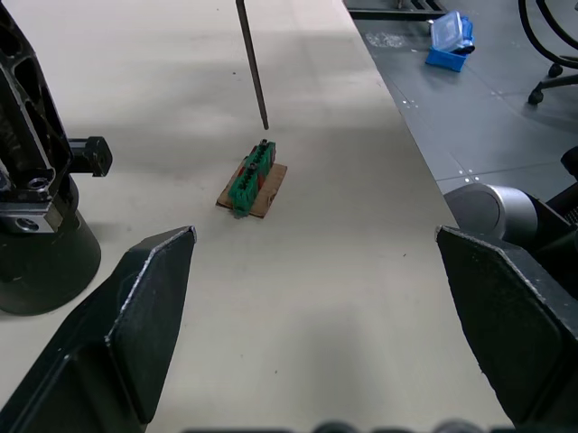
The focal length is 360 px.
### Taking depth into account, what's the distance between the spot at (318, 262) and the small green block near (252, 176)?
5.6 cm

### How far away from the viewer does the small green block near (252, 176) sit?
18.6 cm

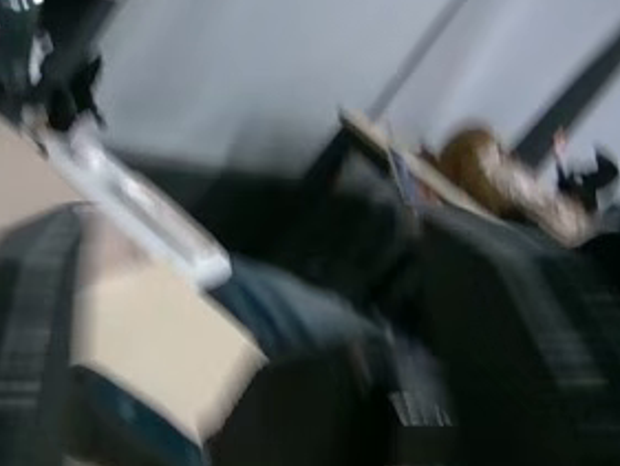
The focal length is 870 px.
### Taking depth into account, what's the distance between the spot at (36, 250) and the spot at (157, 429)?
35.3 cm

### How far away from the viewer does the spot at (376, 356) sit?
12.2 cm

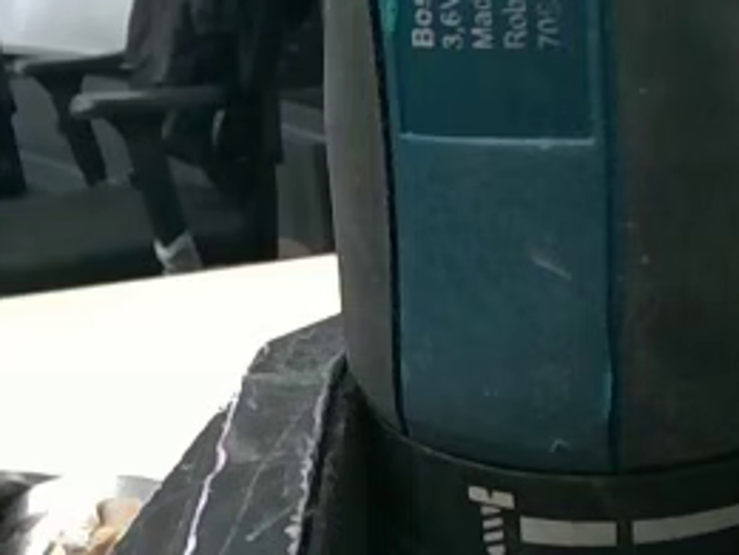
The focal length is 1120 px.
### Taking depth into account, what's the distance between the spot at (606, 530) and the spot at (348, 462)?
1.8 cm

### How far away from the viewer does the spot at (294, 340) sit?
8.8 cm

